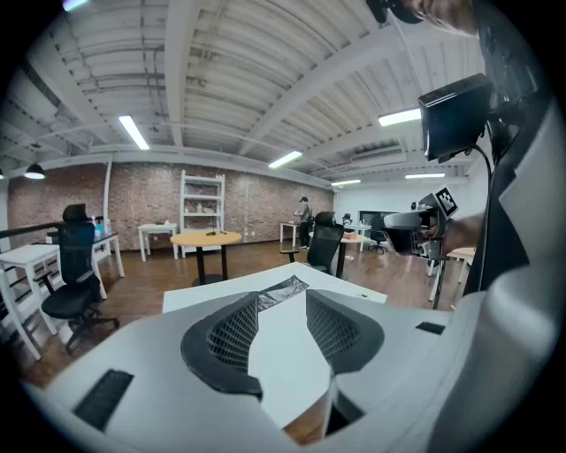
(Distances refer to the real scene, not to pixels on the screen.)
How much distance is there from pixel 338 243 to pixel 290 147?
333.2cm

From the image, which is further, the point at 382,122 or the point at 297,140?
the point at 297,140

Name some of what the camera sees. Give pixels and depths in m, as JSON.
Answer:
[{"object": "bag", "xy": [286, 289], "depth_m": 0.595}]

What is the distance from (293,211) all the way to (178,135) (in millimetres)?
4449

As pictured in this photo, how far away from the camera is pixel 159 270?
6.258 feet

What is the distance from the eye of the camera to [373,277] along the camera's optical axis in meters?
2.26

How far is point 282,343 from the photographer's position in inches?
12.22

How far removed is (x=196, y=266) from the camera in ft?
7.68

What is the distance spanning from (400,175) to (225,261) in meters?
6.56

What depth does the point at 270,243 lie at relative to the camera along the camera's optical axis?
4524 millimetres

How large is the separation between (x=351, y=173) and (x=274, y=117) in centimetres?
455.0

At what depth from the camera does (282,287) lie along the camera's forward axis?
0.62 m

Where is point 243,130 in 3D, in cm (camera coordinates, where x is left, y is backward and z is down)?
(86.2, -270.7, -219.9)

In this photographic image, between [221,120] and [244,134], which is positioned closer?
[221,120]

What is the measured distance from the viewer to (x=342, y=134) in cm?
269.8

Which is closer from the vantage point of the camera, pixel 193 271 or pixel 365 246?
pixel 193 271

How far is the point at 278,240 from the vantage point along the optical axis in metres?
5.01

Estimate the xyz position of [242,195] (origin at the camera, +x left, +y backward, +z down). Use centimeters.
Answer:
(119.3, -410.1, -89.0)
